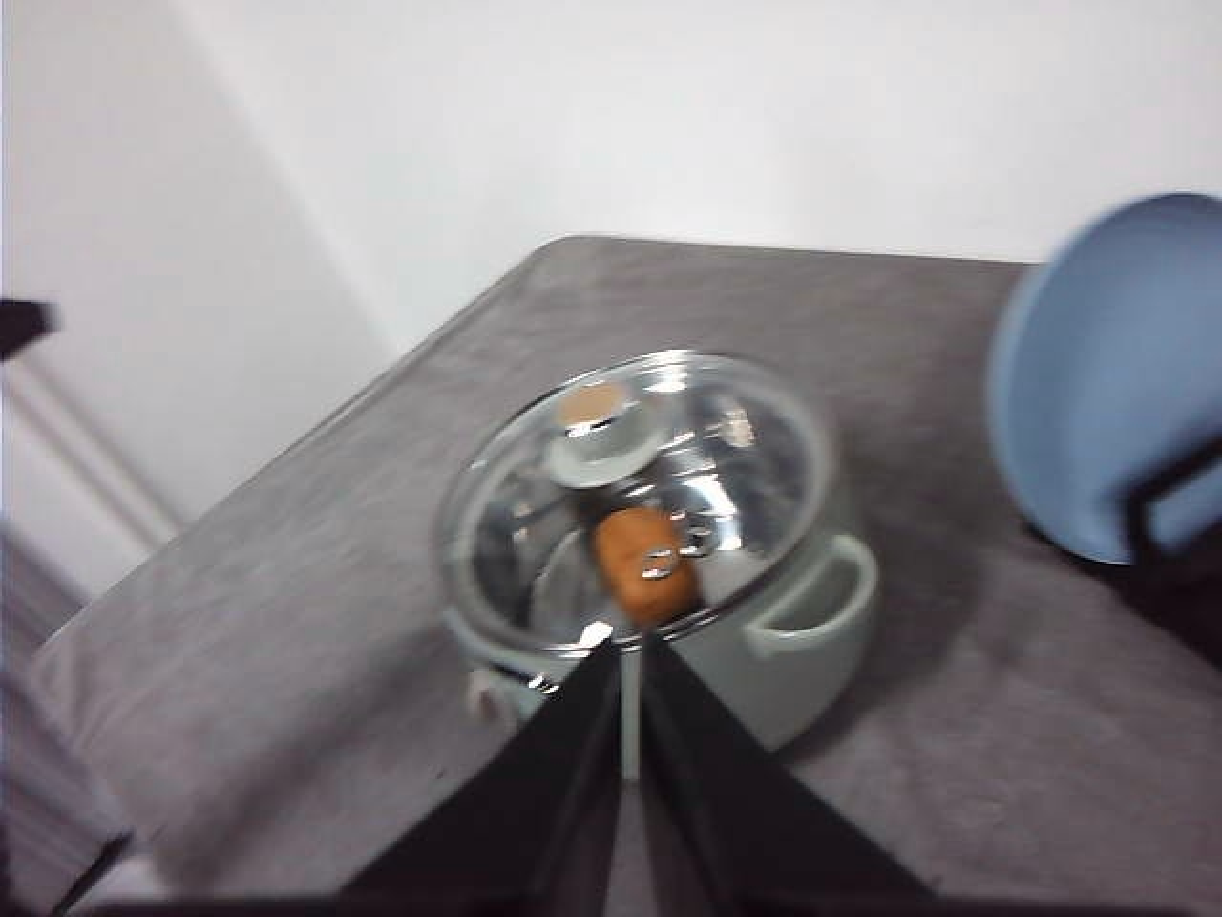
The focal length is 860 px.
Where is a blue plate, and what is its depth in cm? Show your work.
Position in the image: (1104, 362)
Endpoints: (1104, 218), (1104, 560)
Apparent size = 560 - 218 = 342 px
Real size ~ 18.2 cm
Depth = focal length * real size / apparent size = 860 * 18.2 / 342 = 45.8 cm
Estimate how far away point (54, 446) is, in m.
1.493
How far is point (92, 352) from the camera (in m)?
1.475
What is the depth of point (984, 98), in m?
0.706
